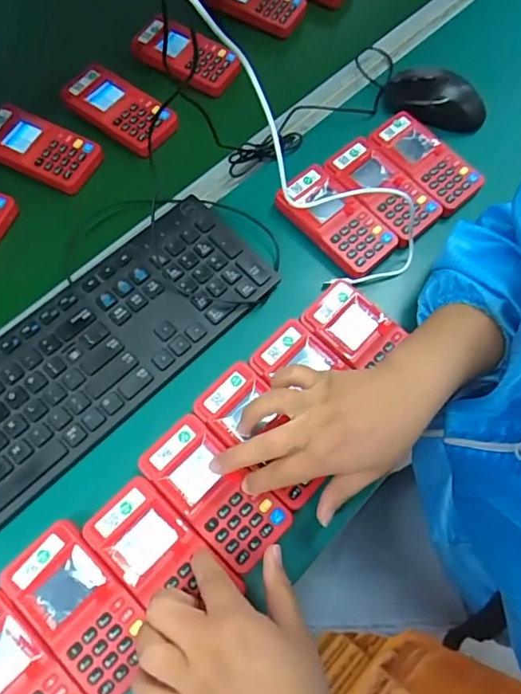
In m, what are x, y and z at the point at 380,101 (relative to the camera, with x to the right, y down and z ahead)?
(0.129, -0.265, 0.546)

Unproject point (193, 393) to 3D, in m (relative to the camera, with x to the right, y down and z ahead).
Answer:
(-0.062, 0.043, 0.472)

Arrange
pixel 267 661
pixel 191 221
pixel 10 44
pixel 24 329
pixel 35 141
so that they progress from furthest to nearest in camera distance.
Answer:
pixel 10 44
pixel 35 141
pixel 191 221
pixel 24 329
pixel 267 661

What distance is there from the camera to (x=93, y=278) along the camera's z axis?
18.07 inches

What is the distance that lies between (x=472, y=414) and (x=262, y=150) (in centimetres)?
32.3

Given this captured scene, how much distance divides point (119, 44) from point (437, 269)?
1.599 feet

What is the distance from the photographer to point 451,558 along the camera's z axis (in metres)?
0.51

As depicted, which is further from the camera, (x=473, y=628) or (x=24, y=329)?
(x=473, y=628)

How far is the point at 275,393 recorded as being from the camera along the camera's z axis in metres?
0.36

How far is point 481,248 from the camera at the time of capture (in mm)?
410

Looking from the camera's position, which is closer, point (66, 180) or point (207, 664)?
point (207, 664)

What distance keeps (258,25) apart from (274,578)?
0.60 metres

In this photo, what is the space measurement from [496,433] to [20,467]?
0.37 metres

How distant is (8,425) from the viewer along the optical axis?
41.1 centimetres

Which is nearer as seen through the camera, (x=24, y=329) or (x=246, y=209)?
(x=24, y=329)

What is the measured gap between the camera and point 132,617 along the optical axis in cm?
36.6

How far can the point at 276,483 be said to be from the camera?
0.37 metres

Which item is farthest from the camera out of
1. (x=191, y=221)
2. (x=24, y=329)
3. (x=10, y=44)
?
(x=10, y=44)

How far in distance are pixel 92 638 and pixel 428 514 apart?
1.097 ft

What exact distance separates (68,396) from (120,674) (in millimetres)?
208

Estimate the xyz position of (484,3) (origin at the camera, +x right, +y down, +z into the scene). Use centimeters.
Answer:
(26.4, -40.5, 59.7)

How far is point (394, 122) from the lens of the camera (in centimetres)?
51.3

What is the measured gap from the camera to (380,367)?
37.7 cm
